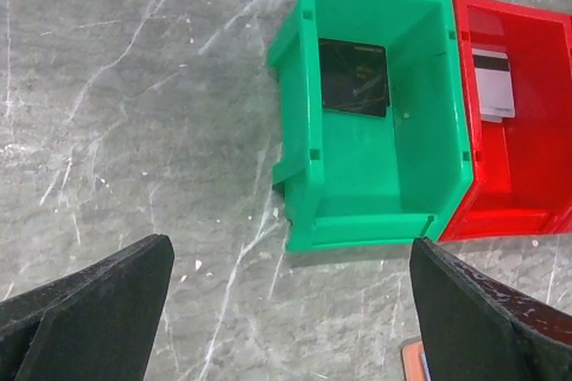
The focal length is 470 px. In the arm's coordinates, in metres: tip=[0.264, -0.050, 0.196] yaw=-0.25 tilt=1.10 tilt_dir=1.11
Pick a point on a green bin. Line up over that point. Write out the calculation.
Green bin: at (363, 179)
Where the gripper would land: (211, 267)
Error right in the image ≈ 0.118 m
Error up in the image ≈ 0.072 m
Image right, in the arm's axes = (cos(yaw), sin(yaw)) = (cos(-0.25), sin(-0.25)) = (0.969, -0.247)
Image up, in the arm's axes = (-sin(yaw), cos(yaw)) = (0.247, 0.969)
Move = error right × image right + error up × image up = 0.118 × (0.969, -0.247) + 0.072 × (0.247, 0.969) = (0.132, 0.041) m
Goal = tip + move = (0.264, -0.050) + (0.132, 0.041) = (0.396, -0.009) m
Distance to move = √(0.132² + 0.041²) = 0.138 m
Lined up before moving (within 0.02 m)? 0.138 ≥ 0.02, so no
